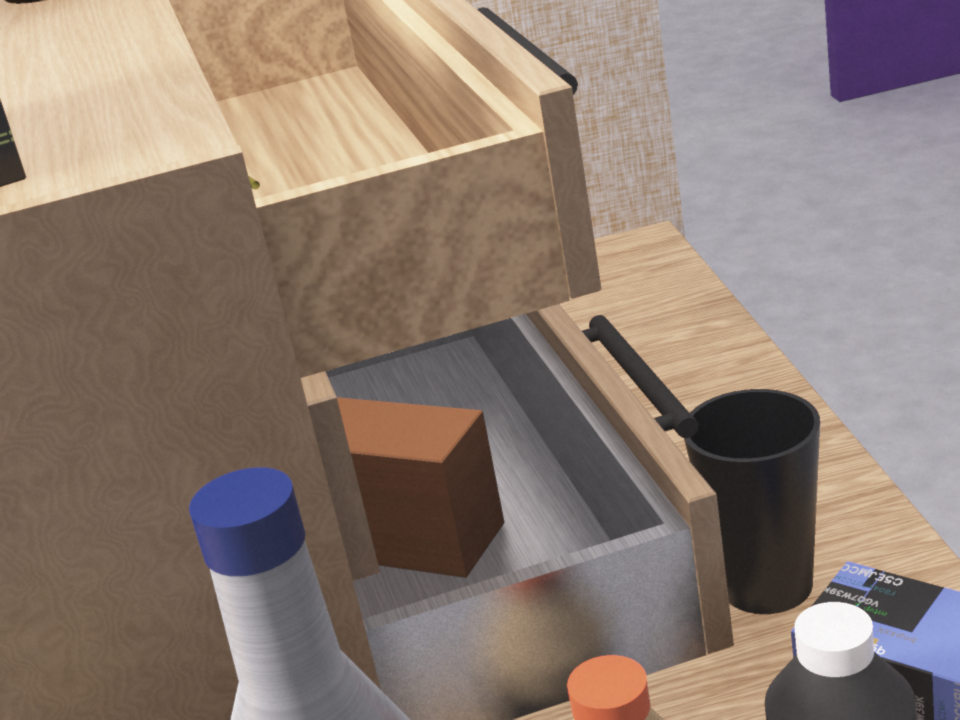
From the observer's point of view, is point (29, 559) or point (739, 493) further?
point (739, 493)

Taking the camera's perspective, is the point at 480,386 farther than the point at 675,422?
Yes

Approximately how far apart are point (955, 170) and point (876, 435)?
1.009m

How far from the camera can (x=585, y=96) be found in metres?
1.223

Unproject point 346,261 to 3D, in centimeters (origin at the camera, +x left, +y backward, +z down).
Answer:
(4.6, -53.7, -3.4)

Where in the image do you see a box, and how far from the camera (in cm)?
(424,483), 71.0 cm

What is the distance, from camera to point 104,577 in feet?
1.797

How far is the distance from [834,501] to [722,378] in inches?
6.50

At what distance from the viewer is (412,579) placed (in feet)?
2.418

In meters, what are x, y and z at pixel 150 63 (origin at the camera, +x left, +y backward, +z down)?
(0.128, -0.607, -0.116)

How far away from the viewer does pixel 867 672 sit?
0.612 m

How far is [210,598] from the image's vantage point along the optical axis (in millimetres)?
563

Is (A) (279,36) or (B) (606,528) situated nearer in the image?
(B) (606,528)

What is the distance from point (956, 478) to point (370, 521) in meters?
1.693

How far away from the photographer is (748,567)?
81.1 cm

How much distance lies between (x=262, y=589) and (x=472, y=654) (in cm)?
19.8

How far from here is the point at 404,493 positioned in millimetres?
718

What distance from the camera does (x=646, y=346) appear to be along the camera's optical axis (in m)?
1.105
